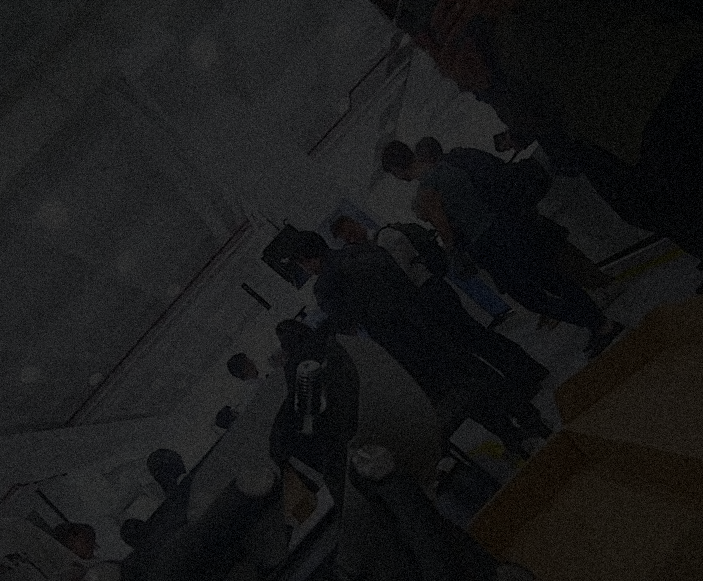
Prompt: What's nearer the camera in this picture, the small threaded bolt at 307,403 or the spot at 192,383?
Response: The small threaded bolt at 307,403

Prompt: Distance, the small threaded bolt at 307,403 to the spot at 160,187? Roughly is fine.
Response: Approx. 374 cm

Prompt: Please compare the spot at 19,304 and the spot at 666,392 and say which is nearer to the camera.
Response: The spot at 666,392

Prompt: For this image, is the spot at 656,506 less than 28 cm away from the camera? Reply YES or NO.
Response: NO

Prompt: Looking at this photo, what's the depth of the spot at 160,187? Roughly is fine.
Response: Approx. 340 cm

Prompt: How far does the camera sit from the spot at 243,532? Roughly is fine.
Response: Approx. 7 cm

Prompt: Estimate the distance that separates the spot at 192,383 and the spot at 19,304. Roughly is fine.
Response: Approx. 253 cm

